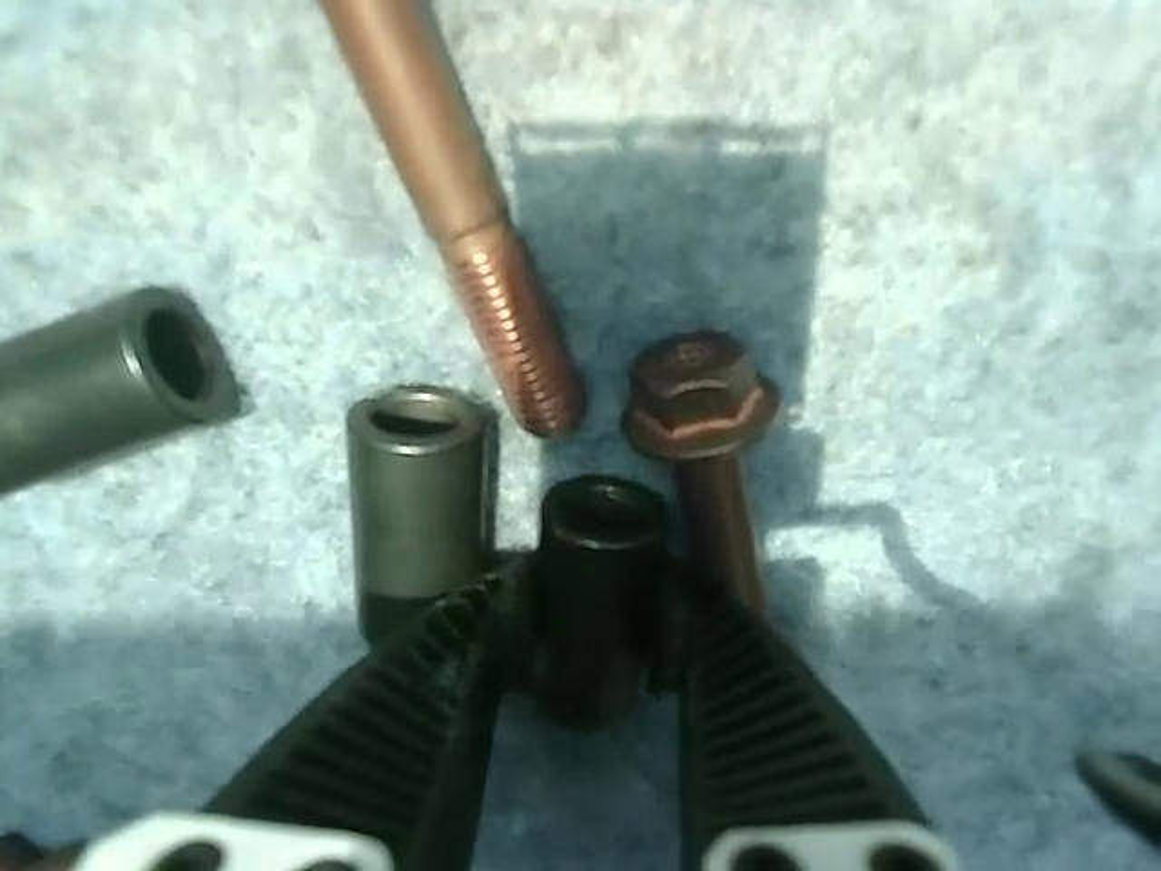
If a sheet slid horizontally across the camera's lens and covered the grey sleeve at column 419, row 485 before the dark sleeve at column 597, row 608, which side did it come in from, right or left? Answer: left
From the camera's view, to catch the dark sleeve at column 597, row 608 before it topples sideways into the grey sleeve at column 419, row 485, put the support on its right or left side? Answer: left
